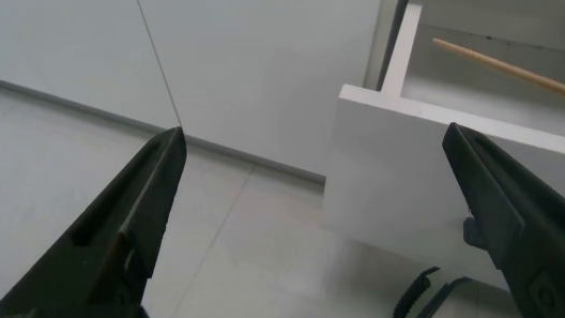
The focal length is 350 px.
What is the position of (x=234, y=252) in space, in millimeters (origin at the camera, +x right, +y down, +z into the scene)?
(-103, 194, 756)

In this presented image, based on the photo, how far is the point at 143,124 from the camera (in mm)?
907

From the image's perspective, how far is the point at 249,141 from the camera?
2.441 feet

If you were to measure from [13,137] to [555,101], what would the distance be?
3.940 feet

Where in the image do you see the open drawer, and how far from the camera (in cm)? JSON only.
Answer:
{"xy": [399, 170], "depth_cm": 31.0}

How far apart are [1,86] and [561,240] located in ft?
4.457

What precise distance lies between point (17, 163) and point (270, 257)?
0.685m

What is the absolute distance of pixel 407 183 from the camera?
1.044ft

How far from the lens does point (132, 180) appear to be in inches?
3.97

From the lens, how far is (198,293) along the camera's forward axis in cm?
70.6

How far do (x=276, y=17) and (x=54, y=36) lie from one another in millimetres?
511

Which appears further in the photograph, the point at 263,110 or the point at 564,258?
the point at 263,110

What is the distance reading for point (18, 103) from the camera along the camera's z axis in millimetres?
1028

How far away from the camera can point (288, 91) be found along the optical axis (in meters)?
0.605

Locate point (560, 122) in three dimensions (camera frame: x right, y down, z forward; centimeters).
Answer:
(38.9, -5.1, 49.0)

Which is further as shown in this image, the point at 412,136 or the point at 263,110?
the point at 263,110

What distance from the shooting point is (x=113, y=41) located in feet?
2.206

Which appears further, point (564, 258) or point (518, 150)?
point (518, 150)
